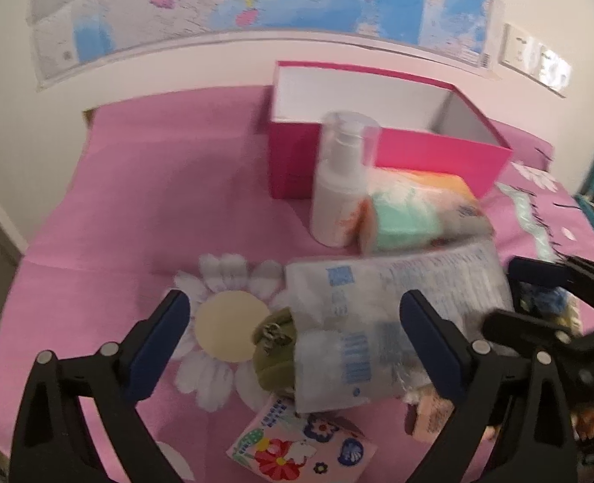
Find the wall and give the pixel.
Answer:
(4, 92)

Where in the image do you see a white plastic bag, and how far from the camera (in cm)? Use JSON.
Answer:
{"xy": [390, 319], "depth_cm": 12.0}

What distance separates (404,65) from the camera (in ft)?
1.082

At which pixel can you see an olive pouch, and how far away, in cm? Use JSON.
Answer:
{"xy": [276, 354], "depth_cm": 12.8}

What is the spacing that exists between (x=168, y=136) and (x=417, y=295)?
1.371ft

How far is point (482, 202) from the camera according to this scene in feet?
0.957

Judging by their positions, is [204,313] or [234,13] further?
[234,13]

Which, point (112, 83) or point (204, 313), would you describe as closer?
point (204, 313)

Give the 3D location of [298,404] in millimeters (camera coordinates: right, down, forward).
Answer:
(1, 77, 107)

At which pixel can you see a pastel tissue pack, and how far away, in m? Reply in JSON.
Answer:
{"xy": [420, 212], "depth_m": 0.195}

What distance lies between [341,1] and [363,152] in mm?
287

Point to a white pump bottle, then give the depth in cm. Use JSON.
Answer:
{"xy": [343, 191], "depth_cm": 19.2}

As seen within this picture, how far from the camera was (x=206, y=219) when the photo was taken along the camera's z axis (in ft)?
0.831

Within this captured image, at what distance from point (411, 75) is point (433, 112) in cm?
8.1

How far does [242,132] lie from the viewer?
1.233 ft

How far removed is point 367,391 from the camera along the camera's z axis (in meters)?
0.107

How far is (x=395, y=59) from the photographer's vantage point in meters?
0.324

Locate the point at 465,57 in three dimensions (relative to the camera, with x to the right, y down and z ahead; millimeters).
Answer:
(293, -306, 297)

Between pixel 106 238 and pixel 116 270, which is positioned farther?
pixel 106 238

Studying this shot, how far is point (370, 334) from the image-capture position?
117 millimetres

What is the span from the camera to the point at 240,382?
161mm

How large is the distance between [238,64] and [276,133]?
0.778 feet

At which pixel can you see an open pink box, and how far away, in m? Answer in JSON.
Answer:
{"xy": [390, 157], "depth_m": 0.229}
